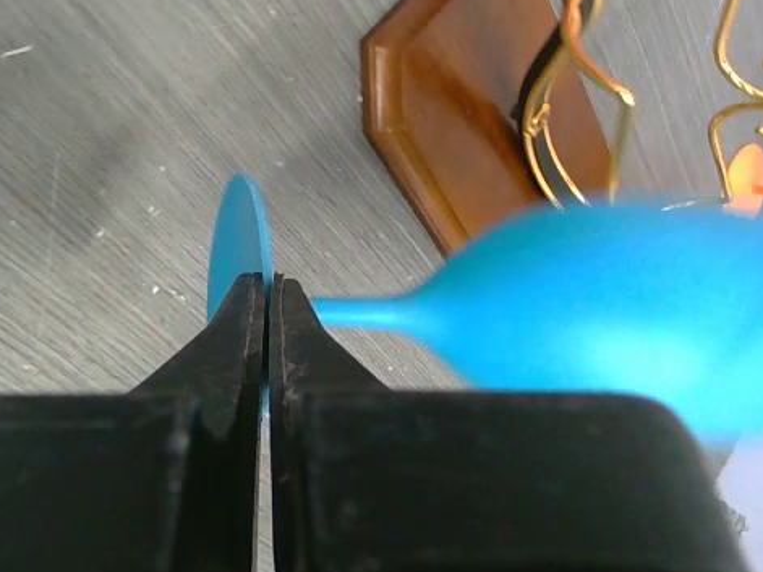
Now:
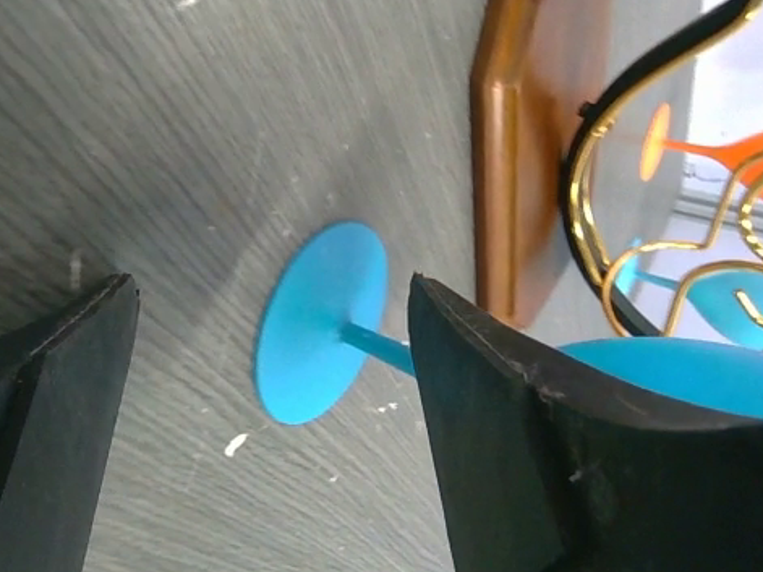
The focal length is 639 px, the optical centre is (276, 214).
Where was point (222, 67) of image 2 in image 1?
[7, 105]
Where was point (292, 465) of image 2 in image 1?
hidden
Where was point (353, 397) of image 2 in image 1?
hidden
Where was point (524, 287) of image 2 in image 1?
hidden
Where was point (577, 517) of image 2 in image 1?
on the gripper
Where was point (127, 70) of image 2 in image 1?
out of view
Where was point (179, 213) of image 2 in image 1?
out of view
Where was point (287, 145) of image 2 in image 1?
[89, 164]
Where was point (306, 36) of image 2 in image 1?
[98, 82]
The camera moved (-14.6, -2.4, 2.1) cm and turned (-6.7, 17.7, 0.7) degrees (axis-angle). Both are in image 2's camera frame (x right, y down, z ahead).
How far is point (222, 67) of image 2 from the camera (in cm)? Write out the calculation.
In image 1: (7, 105)
Lens distortion: small
With the camera's turn undone = (7, 105) rotated by (6.7, -17.7, -0.7) degrees = (-287, -2)
Disparity in x = -287 - 222 = -509 px
Pixels from centre = -287 - 276 = -563 px
Depth = (focal length * move right - pixels from centre * move ahead) / disparity = (639 * (-14.6) - (-563) * 2.1) / (-509) = (-9329.4 - (-1182.3)) / (-509) = -8147.1 / (-509) = 16.0 cm
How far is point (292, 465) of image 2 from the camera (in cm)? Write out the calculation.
In image 1: hidden, so can't triangulate
Depth ≈ 23.8 cm
